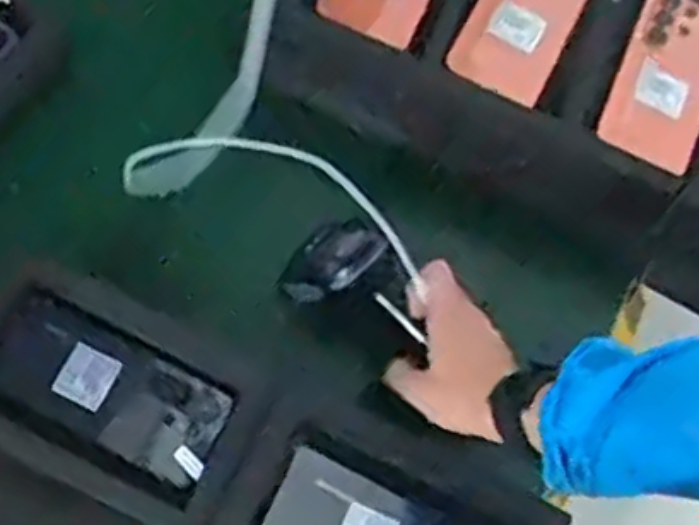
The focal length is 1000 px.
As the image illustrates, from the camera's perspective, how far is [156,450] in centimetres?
69.1

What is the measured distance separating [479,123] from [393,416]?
25.2 centimetres

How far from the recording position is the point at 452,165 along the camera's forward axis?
2.753 feet

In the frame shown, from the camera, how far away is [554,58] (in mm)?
852

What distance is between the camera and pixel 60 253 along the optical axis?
2.368 feet

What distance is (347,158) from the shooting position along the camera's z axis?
2.822ft

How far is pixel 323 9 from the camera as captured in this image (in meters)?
0.814

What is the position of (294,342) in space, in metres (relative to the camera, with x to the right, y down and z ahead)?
(-0.040, 0.059, 0.727)

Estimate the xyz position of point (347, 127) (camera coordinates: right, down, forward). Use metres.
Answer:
(-0.003, -0.109, 0.844)

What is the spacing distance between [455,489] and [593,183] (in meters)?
0.275

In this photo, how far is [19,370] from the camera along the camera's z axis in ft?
2.271

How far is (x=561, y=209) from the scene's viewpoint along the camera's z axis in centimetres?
83.5

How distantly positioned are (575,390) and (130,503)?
308mm

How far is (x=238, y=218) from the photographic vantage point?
730 mm

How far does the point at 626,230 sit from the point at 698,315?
0.303ft

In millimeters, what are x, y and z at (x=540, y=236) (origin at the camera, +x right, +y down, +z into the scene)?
(157, -19, 851)

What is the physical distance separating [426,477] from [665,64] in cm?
38.7

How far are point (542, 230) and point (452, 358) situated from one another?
0.189m
